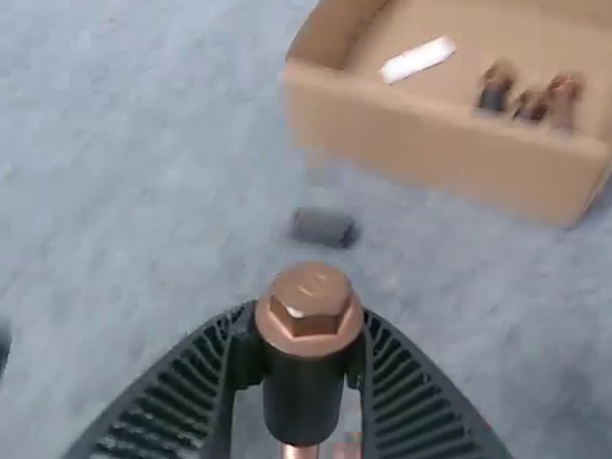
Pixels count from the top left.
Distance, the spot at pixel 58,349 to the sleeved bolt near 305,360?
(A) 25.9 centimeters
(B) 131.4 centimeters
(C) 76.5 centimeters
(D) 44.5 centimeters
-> A
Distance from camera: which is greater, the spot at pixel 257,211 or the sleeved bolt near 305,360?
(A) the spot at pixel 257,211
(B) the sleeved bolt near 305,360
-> A
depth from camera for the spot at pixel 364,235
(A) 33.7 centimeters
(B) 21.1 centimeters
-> A
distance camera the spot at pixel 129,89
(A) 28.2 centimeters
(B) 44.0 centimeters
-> B
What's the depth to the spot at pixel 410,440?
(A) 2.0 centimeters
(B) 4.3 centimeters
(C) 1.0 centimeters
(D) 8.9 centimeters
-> D
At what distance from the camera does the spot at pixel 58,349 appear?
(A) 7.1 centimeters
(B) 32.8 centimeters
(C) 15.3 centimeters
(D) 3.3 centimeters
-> B
